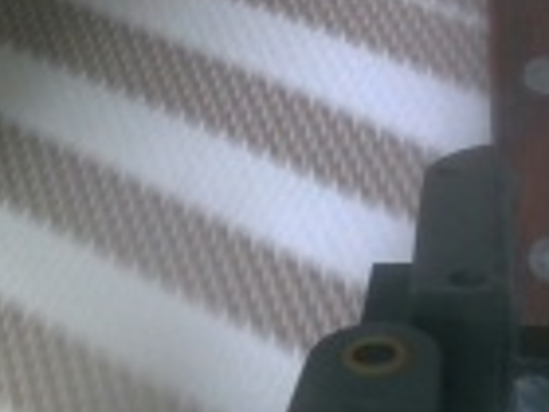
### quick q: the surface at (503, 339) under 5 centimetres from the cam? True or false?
false

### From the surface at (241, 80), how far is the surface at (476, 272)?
7 centimetres

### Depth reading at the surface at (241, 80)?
13 centimetres

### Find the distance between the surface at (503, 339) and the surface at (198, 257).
6 centimetres

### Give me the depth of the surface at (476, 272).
7 centimetres

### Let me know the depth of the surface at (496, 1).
11 centimetres

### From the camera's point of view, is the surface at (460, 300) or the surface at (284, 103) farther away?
the surface at (284, 103)

